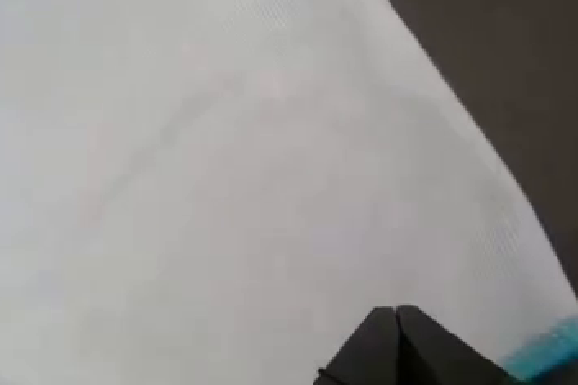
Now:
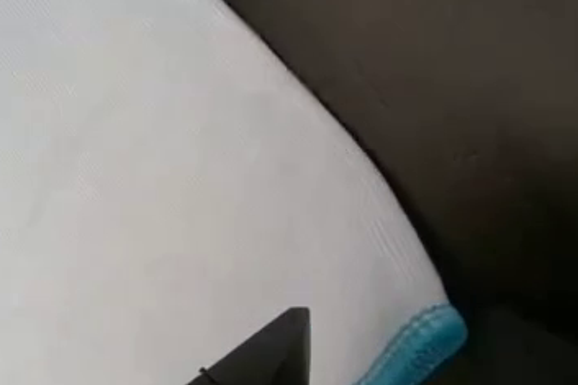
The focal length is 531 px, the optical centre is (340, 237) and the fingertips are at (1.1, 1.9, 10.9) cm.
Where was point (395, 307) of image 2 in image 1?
[524, 317]
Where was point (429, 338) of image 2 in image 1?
[569, 348]
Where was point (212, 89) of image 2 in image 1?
[362, 86]
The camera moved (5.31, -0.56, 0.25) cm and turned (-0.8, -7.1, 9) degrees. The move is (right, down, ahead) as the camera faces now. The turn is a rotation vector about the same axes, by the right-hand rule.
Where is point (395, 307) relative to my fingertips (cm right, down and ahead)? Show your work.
Match in image 1: (524, 317)
Lens distortion: small
Corrected for the turn = (524, 317) rotated by (0.8, 7.1, -9) degrees = (611, 277)
Shift in x = 611 - 395 = 216 px
Pixels from centre = 611 - 340 = 271 px
Depth = (focal length · move right - pixels from centre · move ahead) / shift = (531 · 5.31 - 271 · 0.25) / 216 = (2819.61 - 67.75) / 216 = 2751.86 / 216 = 12.7 cm
Right of the camera = (x - centre x) · depth / focal length = (395 - 340) · 12.7 / 531 = 1.3 cm
Down from the camera = (y - centre y) · depth / focal length = (307 - 237) · 12.7 / 531 = 1.7 cm
Offset = (right, down, depth) - fingertips = (1.3, 1.7, 12.7) - (1.1, 1.9, 10.9) = (0.2, -0.2, 1.8) cm
Between the fingers? no
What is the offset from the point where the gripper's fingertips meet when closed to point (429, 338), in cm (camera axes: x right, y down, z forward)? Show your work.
Match in image 1: (569, 348)
Lens distortion: small
Corrected for the turn = (569, 348) rotated by (0.8, 7.1, -9) degrees = (666, 303)
Shift in x = 666 - 429 = 237 px
Pixels from centre = 666 - 340 = 326 px
Depth = (focal length · move right - pixels from centre · move ahead) / shift = (531 · 5.31 - 326 · 0.25) / 237 = (2819.61 - 81.5) / 237 = 2738.11 / 237 = 11.6 cm
Right of the camera = (x - centre x) · depth / focal length = (429 - 340) · 11.6 / 531 = 1.9 cm
Down from the camera = (y - centre y) · depth / focal length = (338 - 237) · 11.6 / 531 = 2.2 cm
Offset = (right, down, depth) - fingertips = (1.9, 2.2, 11.6) - (1.1, 1.9, 10.9) = (0.8, 0.3, 0.7) cm
Between the fingers? maybe
